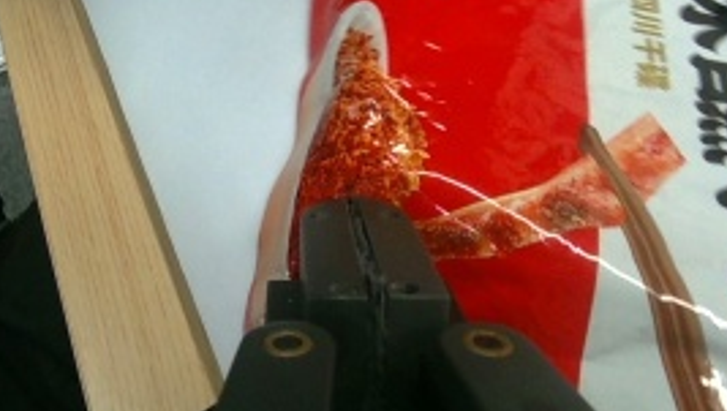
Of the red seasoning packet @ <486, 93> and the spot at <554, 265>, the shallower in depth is the spot at <554, 265>.
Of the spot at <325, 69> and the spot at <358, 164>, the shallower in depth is the spot at <358, 164>.
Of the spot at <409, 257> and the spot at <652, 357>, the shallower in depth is the spot at <409, 257>.
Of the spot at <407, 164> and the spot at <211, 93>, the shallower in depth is the spot at <407, 164>.
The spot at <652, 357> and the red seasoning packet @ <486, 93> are 2.3 in apart.
